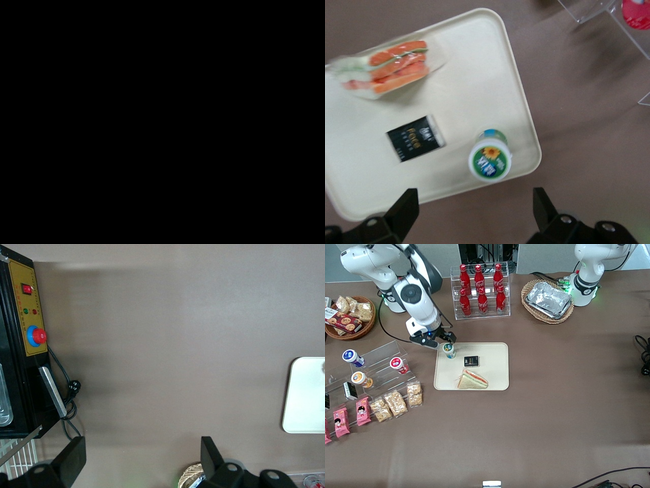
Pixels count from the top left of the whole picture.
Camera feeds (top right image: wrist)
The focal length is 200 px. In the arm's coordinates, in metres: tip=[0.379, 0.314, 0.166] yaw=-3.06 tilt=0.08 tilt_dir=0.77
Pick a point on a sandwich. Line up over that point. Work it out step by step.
Sandwich: pixel (388, 68)
Spot straight below the gripper: (486, 151)
Offset right in the picture: about -0.115 m
Offset up in the picture: about 0.104 m
Picture right, in the arm's axes = (cos(yaw), sin(yaw)) = (cos(-3.06), sin(-3.06)) = (-0.997, -0.082)
Picture up, in the arm's axes = (-sin(yaw), cos(yaw)) = (0.082, -0.997)
Move = offset right * picture right + offset up * picture up = -0.115 * (-0.997, -0.082) + 0.104 * (0.082, -0.997) = (0.123, -0.094) m
Goal = tip + move = (0.379, 0.314) + (0.123, -0.094) = (0.502, 0.220) m
Distance to move = sqrt(0.123^2 + (-0.094)^2) = 0.155 m
Lined up before the move (within 0.02 m)? 0.155 >= 0.02, so no
